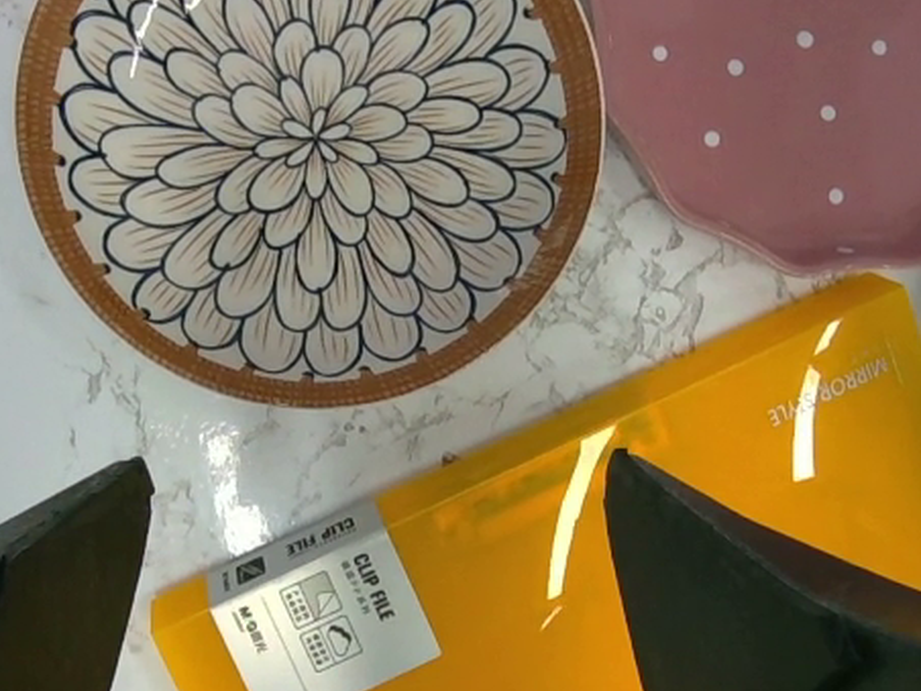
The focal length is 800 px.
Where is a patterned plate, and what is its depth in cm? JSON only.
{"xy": [310, 137], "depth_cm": 30.5}
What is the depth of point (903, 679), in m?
0.064
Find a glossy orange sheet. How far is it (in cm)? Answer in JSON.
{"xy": [534, 645], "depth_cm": 31.3}
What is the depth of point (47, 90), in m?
0.281
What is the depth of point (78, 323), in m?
0.309
